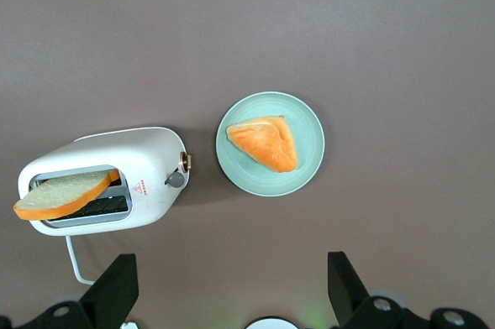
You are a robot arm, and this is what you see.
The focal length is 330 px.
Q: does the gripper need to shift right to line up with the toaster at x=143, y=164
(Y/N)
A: N
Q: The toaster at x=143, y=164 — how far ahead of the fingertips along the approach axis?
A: Around 312 millimeters to go.
